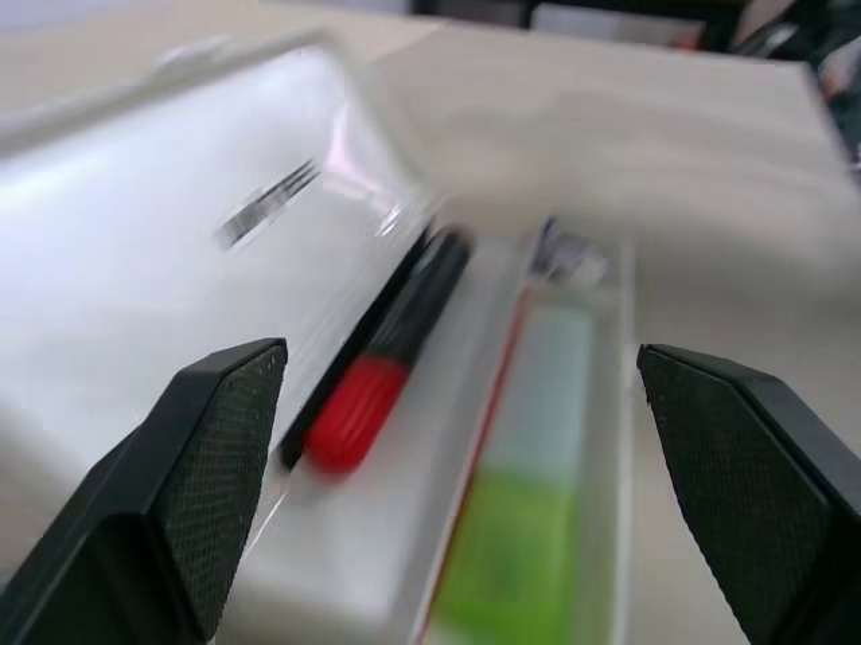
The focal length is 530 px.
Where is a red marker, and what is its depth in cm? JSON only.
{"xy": [339, 440], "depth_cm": 13.7}
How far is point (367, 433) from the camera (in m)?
0.142
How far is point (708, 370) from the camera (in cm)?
8.0
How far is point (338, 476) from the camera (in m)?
0.139
